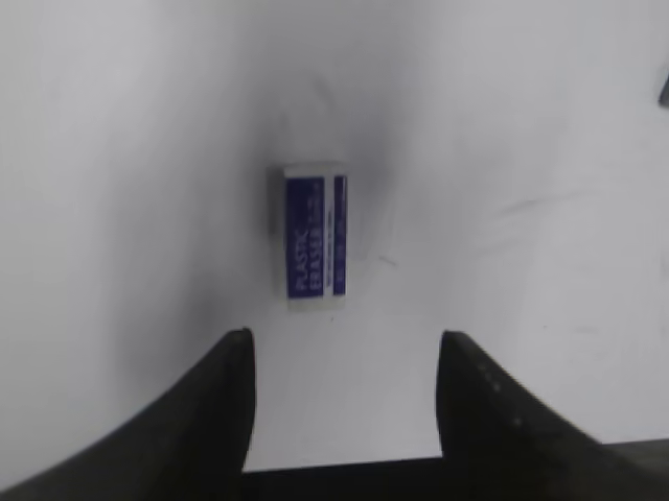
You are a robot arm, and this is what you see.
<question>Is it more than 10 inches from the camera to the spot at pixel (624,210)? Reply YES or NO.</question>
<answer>NO</answer>
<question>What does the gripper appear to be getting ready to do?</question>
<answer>Pick up the small eraser</answer>
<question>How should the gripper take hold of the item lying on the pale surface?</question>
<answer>Close gently on its long sides</answer>
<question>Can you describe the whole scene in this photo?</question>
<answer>A small white eraser with a dark blue printed sleeve lies on a pale, slightly marked surface. Two dark gripper fingers reach in from the bottom of the view, and a bit of something dark shows at the right edge. The image is a little blurry.</answer>
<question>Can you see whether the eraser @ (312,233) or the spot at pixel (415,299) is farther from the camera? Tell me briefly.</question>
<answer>I think the spot at pixel (415,299).</answer>
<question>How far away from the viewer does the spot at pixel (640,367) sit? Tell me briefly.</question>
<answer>8.9 inches, roughly.</answer>
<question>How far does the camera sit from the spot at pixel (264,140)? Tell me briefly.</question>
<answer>Looks like 6.2 inches.</answer>
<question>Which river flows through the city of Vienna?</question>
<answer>The Danube flows through Vienna.</answer>
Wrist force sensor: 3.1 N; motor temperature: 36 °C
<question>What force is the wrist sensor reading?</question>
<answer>The wrist force sensor reads 3.1 N.</answer>
